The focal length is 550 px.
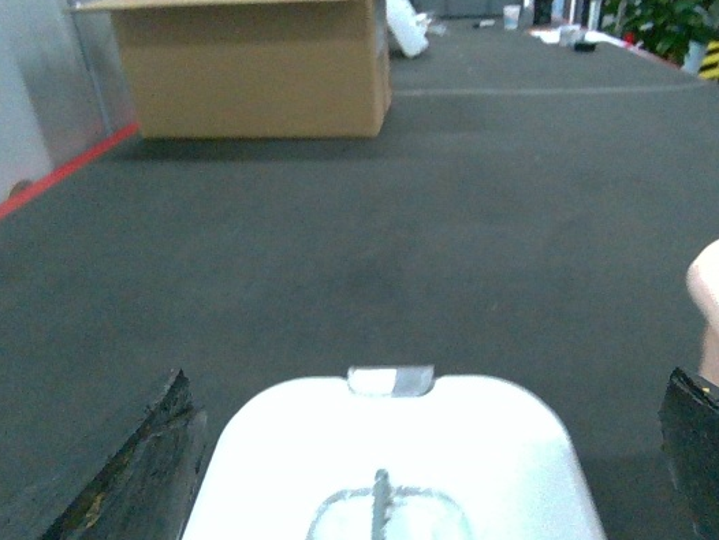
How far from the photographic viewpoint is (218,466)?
366 millimetres

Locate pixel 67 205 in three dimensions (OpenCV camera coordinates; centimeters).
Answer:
(-42.6, -9.4, 82.3)

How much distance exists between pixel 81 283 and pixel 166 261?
0.09 meters

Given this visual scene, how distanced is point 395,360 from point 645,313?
0.24 m

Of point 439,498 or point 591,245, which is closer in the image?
point 439,498

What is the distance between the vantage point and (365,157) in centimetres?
92.7

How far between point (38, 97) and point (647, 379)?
0.99 meters

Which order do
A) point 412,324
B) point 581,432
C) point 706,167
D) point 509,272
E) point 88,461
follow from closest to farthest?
1. point 88,461
2. point 581,432
3. point 412,324
4. point 509,272
5. point 706,167

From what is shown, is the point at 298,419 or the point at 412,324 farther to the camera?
the point at 412,324

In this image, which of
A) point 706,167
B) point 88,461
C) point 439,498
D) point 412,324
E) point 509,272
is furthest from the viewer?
point 706,167

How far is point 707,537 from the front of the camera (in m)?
0.09

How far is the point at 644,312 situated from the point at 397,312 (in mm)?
229

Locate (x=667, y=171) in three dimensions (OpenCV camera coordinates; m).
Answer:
(0.466, -0.149, 0.811)

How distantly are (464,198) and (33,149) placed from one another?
0.71m

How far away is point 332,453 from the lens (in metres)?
0.37

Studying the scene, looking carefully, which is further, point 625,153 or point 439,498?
point 625,153

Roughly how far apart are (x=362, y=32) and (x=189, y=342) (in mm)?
645

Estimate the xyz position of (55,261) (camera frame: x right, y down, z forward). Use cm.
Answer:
(-36.0, -1.0, 66.7)

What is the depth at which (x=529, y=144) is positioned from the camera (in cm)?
95.5

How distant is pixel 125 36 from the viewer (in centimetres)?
98.4

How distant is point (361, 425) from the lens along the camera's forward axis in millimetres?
388

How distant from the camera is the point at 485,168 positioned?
33.84 inches

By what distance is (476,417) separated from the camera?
15.13 inches
